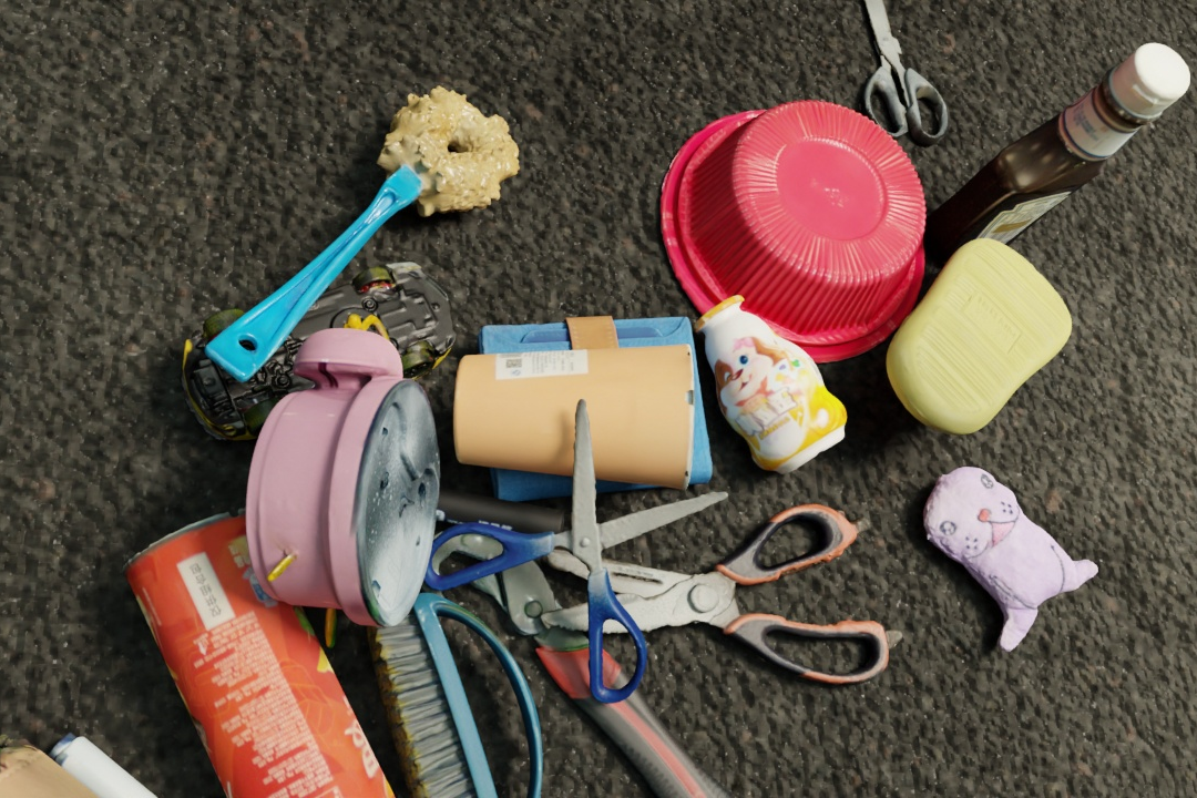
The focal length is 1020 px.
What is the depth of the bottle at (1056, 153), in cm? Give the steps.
Edge pixels: (928, 258), (1185, 61)
Physical size across the line of sight: about 20.5 cm
Size in the image = sqrt((1185 - 928)^2 + (258 - 61)^2) = 324 px
Distance from the camera = focal length * physical size / size in the image = 1020 * 20.5 / 324 = 64.5 cm
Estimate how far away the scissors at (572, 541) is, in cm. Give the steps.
Edge pixels: (436, 536), (643, 677)
Physical size across the line of sight: about 12.9 cm
Size in the image = sqrt((643 - 436)^2 + (677 - 536)^2) = 250 px
Distance from the camera = focal length * physical size / size in the image = 1020 * 12.9 / 250 = 52.6 cm
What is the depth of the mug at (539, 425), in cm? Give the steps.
Edge pixels: (452, 416), (693, 416)
Physical size across the line of sight: about 12.8 cm
Size in the image = 693 - 452 = 241 px
Distance from the camera = focal length * physical size / size in the image = 1020 * 12.8 / 241 = 54.2 cm
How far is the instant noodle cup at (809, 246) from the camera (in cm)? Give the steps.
Edge pixels: (660, 226), (925, 226)
Physical size across the line of sight: about 17.4 cm
Size in the image = 925 - 660 = 265 px
Distance from the camera = focal length * physical size / size in the image = 1020 * 17.4 / 265 = 67.0 cm
